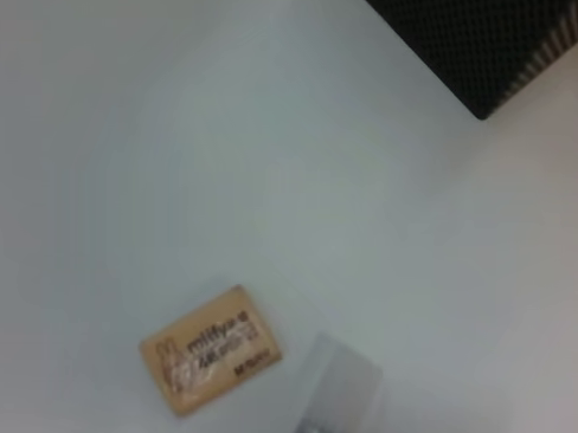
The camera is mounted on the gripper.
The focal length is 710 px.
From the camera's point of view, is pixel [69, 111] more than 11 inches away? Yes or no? No
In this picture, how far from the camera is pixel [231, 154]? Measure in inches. 8.1 inches
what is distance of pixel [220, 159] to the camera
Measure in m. 0.207 metres
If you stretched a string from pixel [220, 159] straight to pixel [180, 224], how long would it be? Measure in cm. 2.2 centimetres
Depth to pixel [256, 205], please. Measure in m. 0.203 metres
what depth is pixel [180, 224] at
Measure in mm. 202 millimetres
